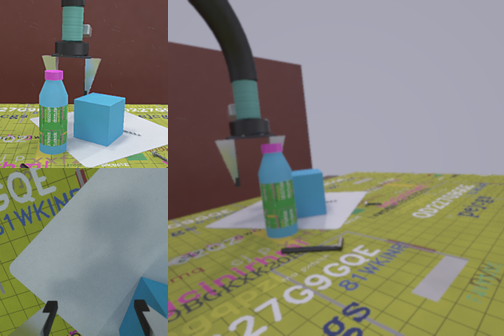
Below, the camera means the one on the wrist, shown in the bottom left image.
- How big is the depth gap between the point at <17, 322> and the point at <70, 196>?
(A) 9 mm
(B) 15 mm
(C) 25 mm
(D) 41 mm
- D
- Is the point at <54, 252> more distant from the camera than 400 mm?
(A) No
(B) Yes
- A
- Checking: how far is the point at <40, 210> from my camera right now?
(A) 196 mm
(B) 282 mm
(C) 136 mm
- A
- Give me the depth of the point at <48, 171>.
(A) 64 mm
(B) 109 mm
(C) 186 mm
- C
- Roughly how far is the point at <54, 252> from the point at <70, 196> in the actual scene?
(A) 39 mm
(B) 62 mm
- B
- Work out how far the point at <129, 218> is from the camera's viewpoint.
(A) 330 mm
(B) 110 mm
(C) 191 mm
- C
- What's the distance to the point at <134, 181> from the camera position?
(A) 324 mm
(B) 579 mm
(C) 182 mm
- C
